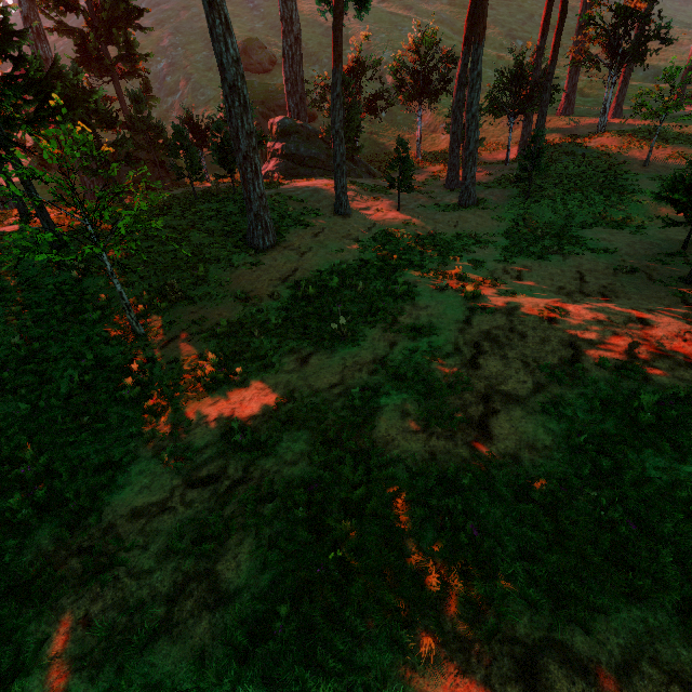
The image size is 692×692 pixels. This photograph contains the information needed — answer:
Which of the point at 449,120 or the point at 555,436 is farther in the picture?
the point at 449,120

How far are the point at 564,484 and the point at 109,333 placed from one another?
1192 cm

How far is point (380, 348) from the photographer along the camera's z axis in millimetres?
9219

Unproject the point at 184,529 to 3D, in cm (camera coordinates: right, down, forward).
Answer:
(-252, 286, 539)

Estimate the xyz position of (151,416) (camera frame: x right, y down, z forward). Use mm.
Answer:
(-4466, 1630, 7961)

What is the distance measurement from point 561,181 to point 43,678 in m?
29.1

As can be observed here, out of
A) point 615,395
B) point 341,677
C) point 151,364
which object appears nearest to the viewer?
point 341,677

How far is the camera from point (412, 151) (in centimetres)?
3441

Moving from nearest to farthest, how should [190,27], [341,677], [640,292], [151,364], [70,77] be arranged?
[341,677] < [151,364] < [640,292] < [70,77] < [190,27]

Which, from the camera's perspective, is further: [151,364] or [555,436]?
[151,364]

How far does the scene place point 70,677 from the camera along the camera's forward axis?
13.1 ft

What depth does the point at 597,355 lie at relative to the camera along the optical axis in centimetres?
775

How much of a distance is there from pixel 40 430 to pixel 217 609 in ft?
21.1

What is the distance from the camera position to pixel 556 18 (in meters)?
52.7

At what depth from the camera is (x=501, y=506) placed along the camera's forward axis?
5012mm

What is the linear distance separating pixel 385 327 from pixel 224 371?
457cm

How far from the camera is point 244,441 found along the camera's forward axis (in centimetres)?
665

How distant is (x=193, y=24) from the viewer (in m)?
51.6

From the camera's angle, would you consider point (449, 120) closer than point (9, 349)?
No

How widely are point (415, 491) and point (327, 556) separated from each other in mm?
1600

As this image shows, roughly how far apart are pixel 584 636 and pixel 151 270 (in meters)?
14.6

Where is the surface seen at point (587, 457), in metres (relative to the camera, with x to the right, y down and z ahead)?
(3.87, 1.79, 5.55)

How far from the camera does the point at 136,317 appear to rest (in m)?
11.2
